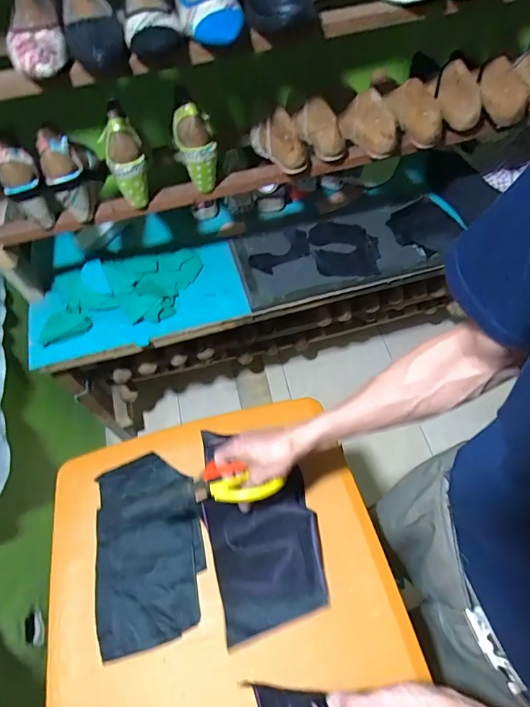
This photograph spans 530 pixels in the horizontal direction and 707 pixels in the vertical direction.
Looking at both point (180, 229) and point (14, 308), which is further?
point (180, 229)

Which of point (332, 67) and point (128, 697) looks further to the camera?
point (332, 67)

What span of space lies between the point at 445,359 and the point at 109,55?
1.975 feet

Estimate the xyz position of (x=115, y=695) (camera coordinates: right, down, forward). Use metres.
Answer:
(-0.198, 0.455, 0.558)

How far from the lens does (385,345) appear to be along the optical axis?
1652mm

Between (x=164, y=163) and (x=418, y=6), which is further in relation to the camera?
(x=164, y=163)

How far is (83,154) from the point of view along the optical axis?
798mm

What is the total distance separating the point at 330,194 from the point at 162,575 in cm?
102.0

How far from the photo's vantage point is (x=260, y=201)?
1158mm

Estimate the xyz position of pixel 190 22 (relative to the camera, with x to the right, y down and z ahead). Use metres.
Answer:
(-0.108, -0.477, 0.625)

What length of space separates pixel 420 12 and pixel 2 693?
4.544ft

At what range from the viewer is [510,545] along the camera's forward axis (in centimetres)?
32.9

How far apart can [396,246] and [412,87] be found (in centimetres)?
34.5

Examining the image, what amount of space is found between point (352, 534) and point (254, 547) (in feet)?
0.489

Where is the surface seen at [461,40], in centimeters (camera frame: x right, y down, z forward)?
(45.6, -72.4, 100.6)

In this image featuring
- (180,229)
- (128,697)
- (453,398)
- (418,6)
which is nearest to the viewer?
(453,398)

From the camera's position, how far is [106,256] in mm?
1041

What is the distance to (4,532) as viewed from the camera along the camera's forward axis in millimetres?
914

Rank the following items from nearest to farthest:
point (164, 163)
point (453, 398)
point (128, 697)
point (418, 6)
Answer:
point (453, 398) < point (128, 697) < point (418, 6) < point (164, 163)

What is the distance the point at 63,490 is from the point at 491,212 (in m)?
0.735

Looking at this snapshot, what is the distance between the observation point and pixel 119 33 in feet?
2.089

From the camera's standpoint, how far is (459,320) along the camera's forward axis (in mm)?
1391

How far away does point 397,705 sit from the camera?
1.283 ft
